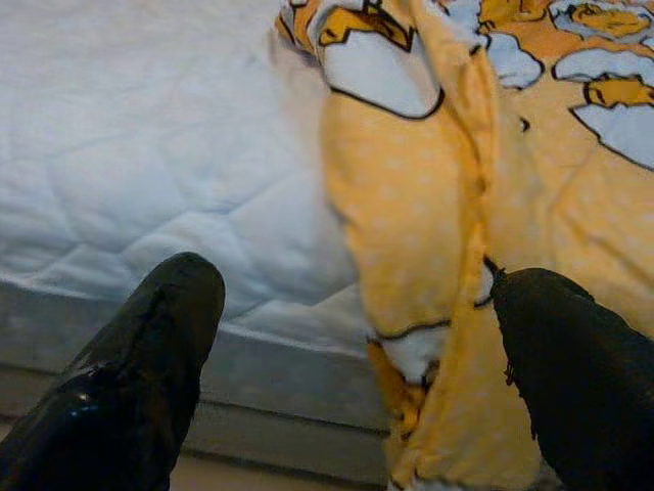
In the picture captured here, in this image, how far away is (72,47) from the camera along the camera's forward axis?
57.7 cm

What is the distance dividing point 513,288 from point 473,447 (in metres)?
0.311

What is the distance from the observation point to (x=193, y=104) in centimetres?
46.8

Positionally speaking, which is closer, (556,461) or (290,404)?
(556,461)

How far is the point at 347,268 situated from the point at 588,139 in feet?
0.889

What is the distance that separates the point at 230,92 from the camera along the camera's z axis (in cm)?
48.7

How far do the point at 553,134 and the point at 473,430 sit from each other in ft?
0.949

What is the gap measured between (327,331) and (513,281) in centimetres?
30.6

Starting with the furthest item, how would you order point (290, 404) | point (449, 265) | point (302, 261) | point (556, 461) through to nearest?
point (290, 404) → point (302, 261) → point (449, 265) → point (556, 461)

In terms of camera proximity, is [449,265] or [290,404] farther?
[290,404]

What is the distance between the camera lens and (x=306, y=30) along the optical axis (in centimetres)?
50.3

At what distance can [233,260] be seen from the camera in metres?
0.381

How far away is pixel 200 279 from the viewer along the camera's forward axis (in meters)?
0.092

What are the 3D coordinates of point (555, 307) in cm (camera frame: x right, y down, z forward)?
(4.5, 1.3, 8.1)

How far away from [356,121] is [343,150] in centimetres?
2.8

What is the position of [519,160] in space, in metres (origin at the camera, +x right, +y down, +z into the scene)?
(0.151, -0.064, 0.324)

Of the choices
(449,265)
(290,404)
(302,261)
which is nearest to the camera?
(449,265)

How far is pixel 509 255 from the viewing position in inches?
12.01

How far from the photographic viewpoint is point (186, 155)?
1.359 feet

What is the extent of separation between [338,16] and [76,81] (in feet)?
1.084

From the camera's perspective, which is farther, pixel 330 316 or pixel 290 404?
pixel 290 404

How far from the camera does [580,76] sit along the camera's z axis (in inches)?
19.52

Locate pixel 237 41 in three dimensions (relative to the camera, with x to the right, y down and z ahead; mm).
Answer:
(-125, -284, 589)
